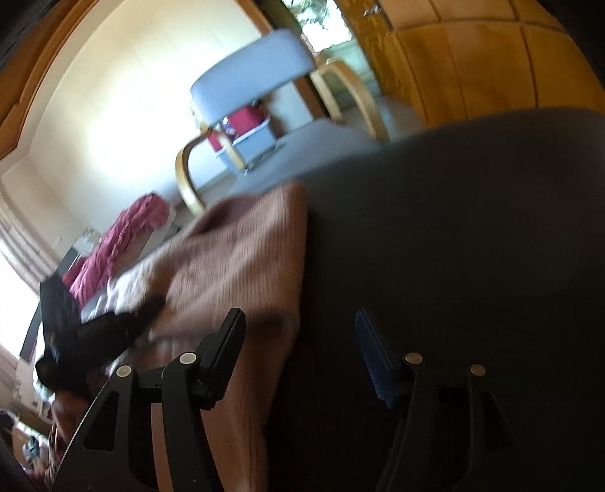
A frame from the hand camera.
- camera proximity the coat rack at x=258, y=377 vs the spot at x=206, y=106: no coat rack in this image
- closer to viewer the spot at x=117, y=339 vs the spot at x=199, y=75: the spot at x=117, y=339
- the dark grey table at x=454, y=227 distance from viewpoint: 143 mm
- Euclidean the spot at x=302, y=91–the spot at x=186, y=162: 1900 mm
